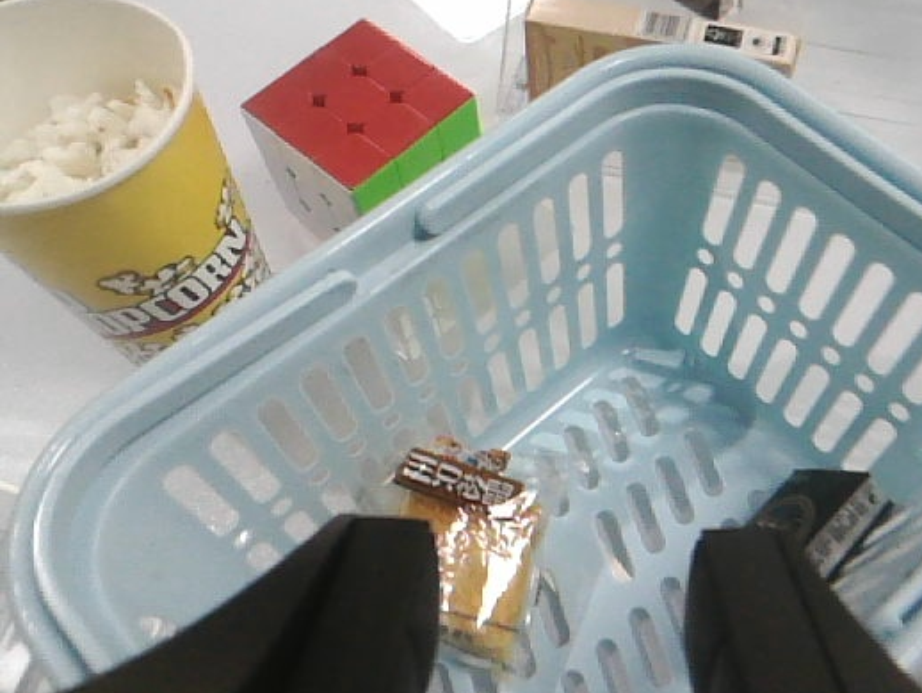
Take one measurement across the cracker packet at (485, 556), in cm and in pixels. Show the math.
Actual size ≈ 9.7 cm
Opposite edges: (446, 437), (515, 645)
Size in the image = sqrt((515 - 446)^2 + (645 - 437)^2) = 219 px
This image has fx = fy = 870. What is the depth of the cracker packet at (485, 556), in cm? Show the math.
Distance = focal length * actual size / size in the image = 870 * 9.7 / 219 = 38.5 cm
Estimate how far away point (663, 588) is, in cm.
42.7
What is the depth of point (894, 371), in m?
0.359
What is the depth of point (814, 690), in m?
0.082
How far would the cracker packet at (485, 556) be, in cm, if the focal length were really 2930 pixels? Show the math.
Distance = focal length * actual size / size in the image = 2930 * 9.7 / 219 = 129.8 cm
